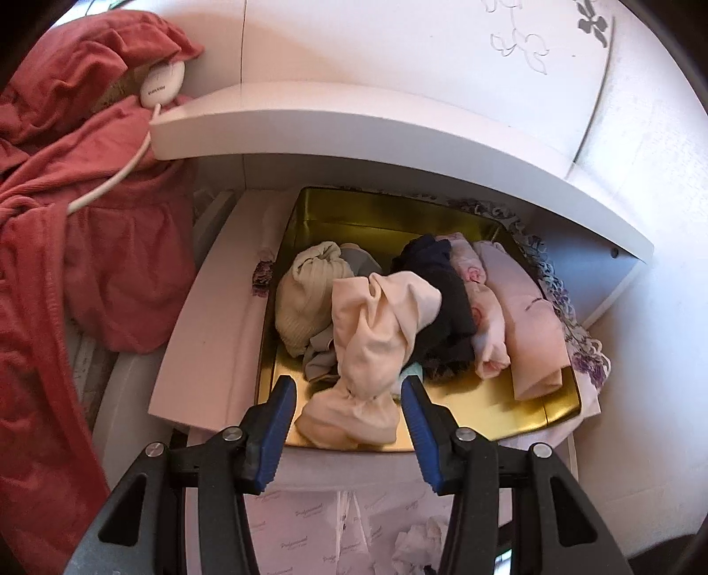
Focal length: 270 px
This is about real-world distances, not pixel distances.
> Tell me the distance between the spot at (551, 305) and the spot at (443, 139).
That's roughly 20.2 cm.
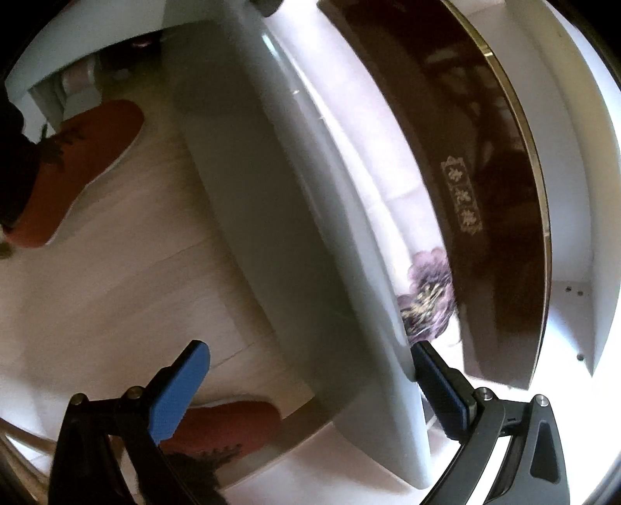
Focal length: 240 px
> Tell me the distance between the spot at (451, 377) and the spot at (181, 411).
That's roughly 10.8 cm.
